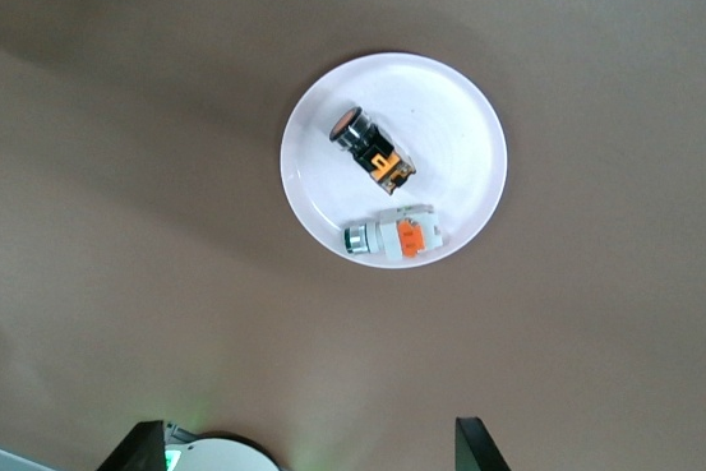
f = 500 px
Prompt: Left/right offset of the white plate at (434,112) with respect to the end effector? A rough figure will do.
Response: The lateral shift required before the jaws line up with the white plate is 9 cm right.

Prompt: how far ahead of the gripper tips is the white plate along its axis
A rough figure will do.
Response: Depth-wise, along the approach, the white plate lies in front of the fingers by 24 cm.

Prompt: Camera frame question: should the TCP go up or down to point at the white plate?
Response: In my own camera frame, to point at the white plate I have to go up.

